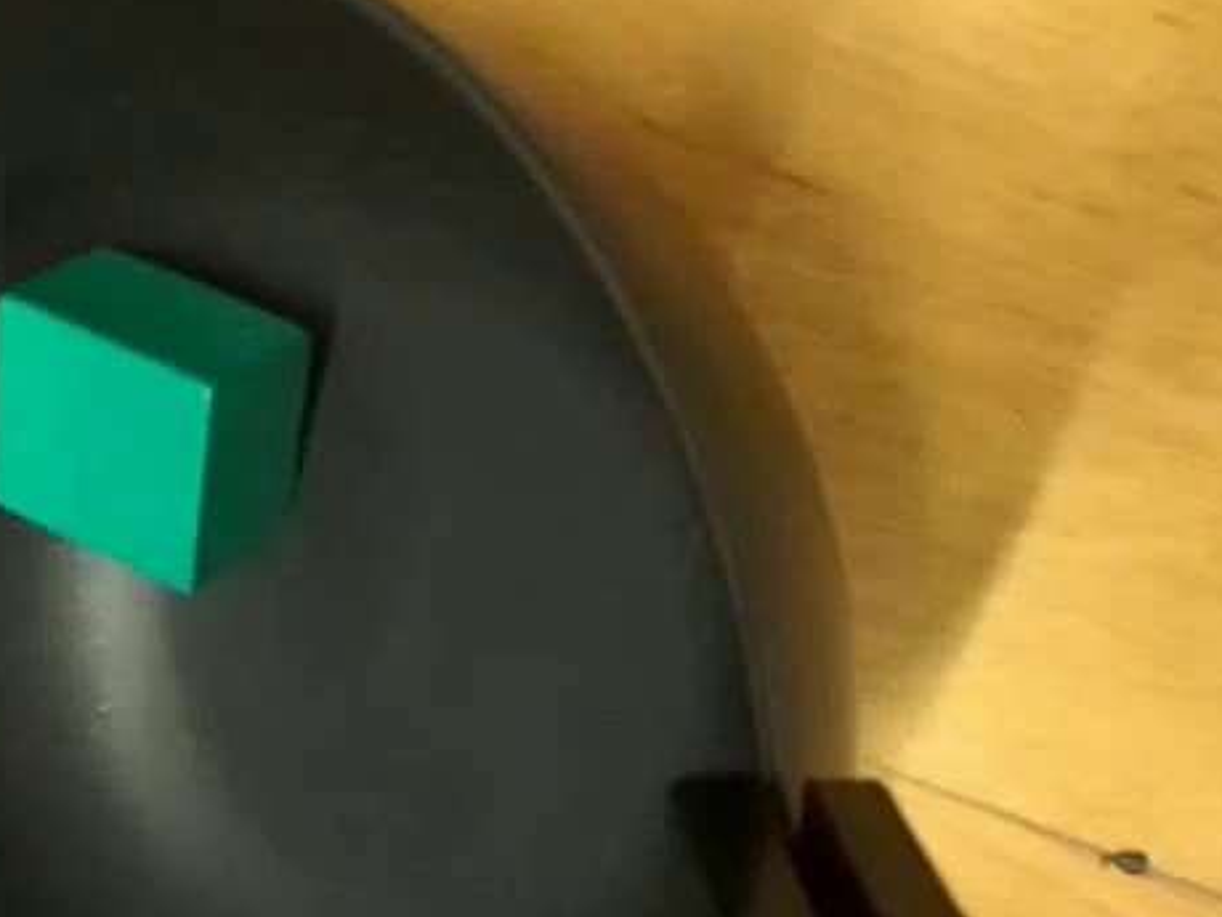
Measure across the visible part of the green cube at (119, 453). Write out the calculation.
Physical size ≈ 3.6 cm
Edge pixels: (80, 547), (193, 280)
Size in pixels = √((193 - 80)² + (547 - 280)²) = 290 px
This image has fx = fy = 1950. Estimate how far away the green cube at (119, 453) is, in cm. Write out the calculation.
Depth = focal length × physical size / size in pixels = 1950 × 3.6 / 290 = 24.2 cm
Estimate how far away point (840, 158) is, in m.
0.26
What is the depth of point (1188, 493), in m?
0.27
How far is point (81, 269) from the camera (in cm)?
23.5
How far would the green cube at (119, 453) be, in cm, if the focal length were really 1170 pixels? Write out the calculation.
Depth = focal length × physical size / size in pixels = 1170 × 3.6 / 290 = 14.5 cm
